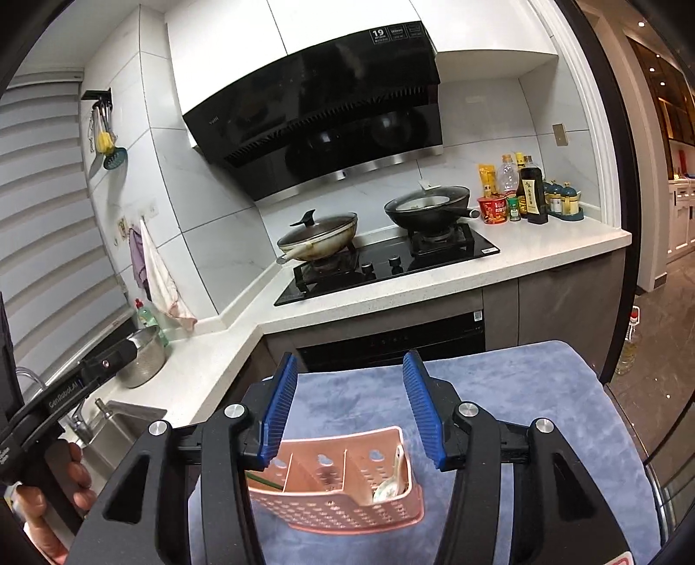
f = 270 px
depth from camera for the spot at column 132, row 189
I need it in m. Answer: Close to 0.668 meters.
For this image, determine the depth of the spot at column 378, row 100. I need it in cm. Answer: The spot at column 378, row 100 sits about 75.9 centimeters away.
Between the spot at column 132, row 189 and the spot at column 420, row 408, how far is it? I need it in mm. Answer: About 1060 millimeters.
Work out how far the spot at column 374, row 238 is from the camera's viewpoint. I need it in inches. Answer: Close to 48.6 inches.
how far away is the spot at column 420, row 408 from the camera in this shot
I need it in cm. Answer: 9.0 centimeters or so.
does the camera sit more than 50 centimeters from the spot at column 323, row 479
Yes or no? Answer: No
